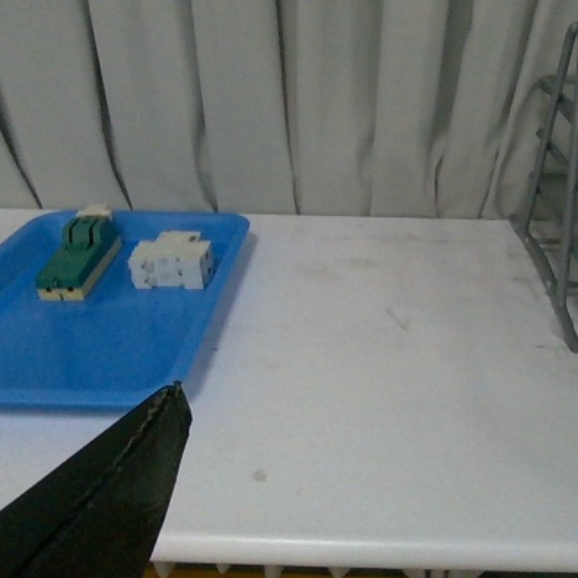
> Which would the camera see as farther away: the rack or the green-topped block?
green-topped block
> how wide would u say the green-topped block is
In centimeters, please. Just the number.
6
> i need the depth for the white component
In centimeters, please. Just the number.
59
